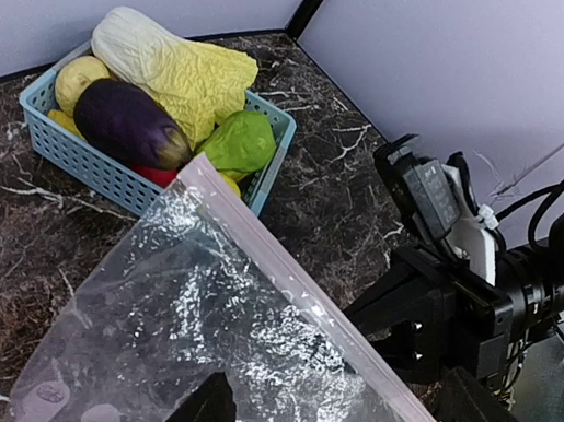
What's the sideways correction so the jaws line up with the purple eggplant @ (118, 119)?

left: 19.2 centimeters

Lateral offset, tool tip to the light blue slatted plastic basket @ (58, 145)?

left: 29.5 centimeters

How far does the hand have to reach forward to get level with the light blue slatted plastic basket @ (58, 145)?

25.6 centimeters

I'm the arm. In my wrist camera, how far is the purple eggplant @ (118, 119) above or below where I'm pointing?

up: 2.6 centimeters

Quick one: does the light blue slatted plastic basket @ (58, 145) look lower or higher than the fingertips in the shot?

higher

